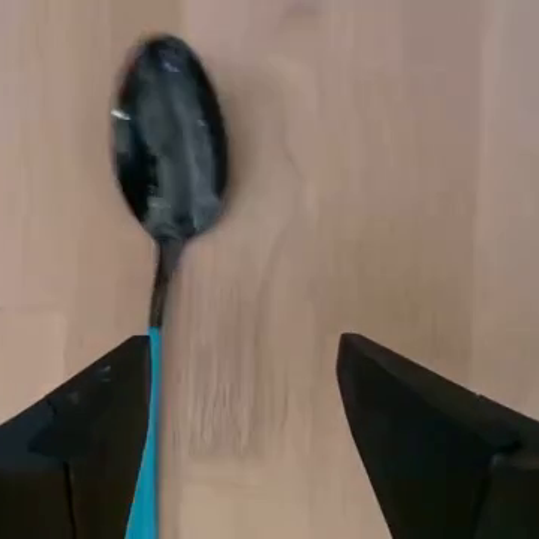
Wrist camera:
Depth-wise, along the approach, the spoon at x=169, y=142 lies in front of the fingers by 5.5 centimeters.
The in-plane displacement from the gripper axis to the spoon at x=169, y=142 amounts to 2.3 centimeters to the left and 4.3 centimeters up.
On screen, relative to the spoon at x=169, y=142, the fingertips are lower.
